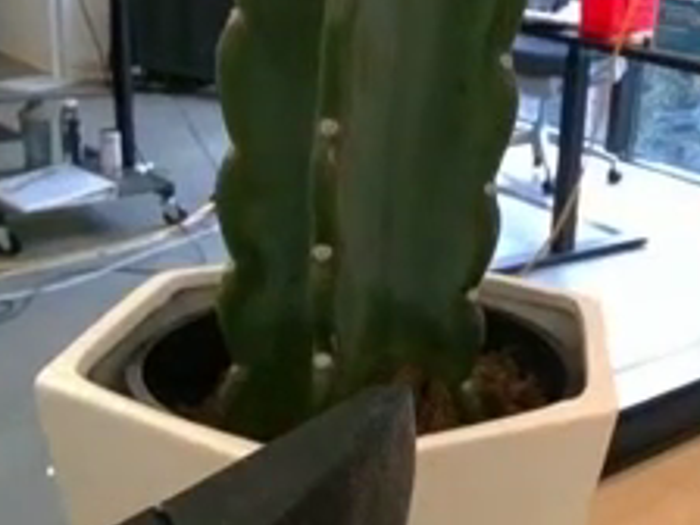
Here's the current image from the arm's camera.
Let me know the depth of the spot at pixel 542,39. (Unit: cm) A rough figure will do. The spot at pixel 542,39 sits about 257 cm away.
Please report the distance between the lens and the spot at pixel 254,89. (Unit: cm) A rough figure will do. I'd say 22 cm.
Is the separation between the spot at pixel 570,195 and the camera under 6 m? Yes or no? Yes.
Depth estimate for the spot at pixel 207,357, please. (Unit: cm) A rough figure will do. Somewhere near 29 cm.
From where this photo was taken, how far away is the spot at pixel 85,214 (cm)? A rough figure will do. The spot at pixel 85,214 sits about 350 cm away.
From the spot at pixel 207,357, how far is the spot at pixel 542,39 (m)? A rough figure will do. Estimated: 2.42 m.
